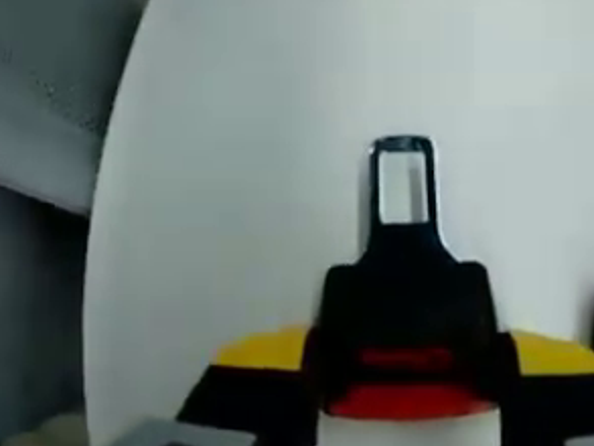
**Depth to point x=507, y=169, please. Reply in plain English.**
13.3 centimetres, roughly.

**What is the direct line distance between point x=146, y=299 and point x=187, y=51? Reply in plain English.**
Roughly 10.7 centimetres.

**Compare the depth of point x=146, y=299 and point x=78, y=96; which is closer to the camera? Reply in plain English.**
Point x=146, y=299, it seems.

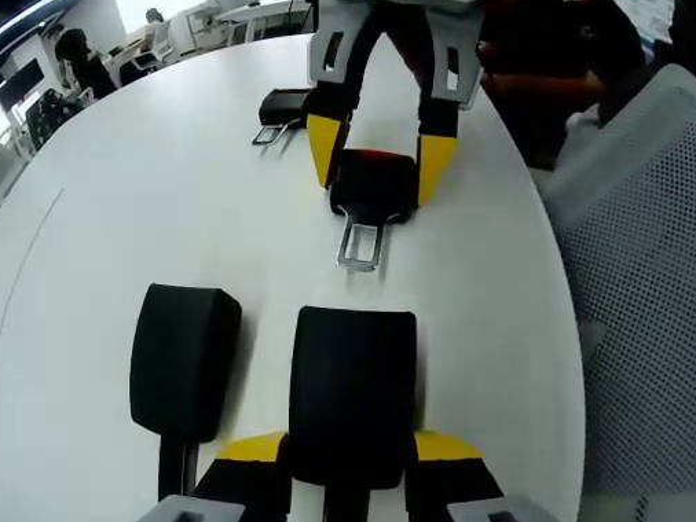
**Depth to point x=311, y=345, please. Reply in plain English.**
10.7 centimetres, roughly.

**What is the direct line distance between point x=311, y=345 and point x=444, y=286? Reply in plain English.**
Roughly 8.2 centimetres.

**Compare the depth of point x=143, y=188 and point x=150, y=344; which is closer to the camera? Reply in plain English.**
Point x=150, y=344, it seems.

